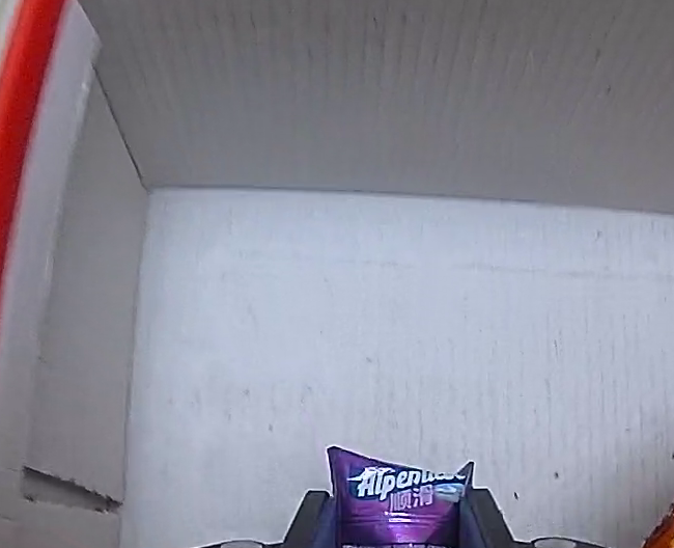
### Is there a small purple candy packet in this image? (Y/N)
Y

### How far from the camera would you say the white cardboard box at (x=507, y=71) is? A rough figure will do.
Estimated at 7 inches.

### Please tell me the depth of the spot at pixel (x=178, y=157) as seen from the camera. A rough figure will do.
Depth: 9 inches.

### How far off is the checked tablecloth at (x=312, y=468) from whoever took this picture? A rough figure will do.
I can't find the checked tablecloth in this picture.

